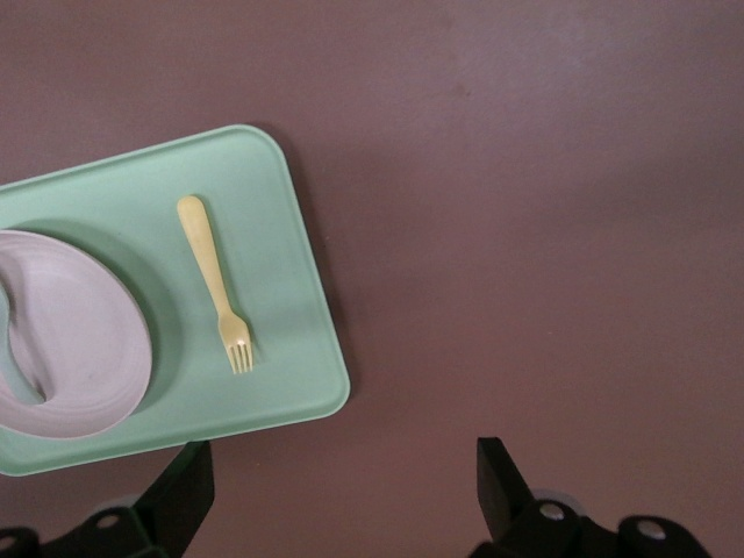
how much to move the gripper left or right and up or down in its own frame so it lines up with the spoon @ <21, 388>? The alignment correction needed for the spoon @ <21, 388> in the end effector's frame is 31.0 centimeters to the left and 6.7 centimeters down.
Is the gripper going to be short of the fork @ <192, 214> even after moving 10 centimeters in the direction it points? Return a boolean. true
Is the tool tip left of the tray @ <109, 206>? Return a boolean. false
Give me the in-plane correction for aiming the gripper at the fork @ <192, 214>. The offset is 13.5 centimeters to the left and 9.0 centimeters up.
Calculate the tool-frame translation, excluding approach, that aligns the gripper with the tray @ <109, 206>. To center the tray @ <109, 206> on the tool axis, the gripper moves 20.4 centimeters to the left and 9.7 centimeters up.
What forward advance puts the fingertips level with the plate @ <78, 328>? Approximately 23.8 centimeters.
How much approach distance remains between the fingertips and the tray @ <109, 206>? 21.6 centimeters from the fingertips.
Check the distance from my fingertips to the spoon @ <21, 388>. The gap is 39.8 centimeters.
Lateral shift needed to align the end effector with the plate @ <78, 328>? About 25.2 centimeters to the left, I think.
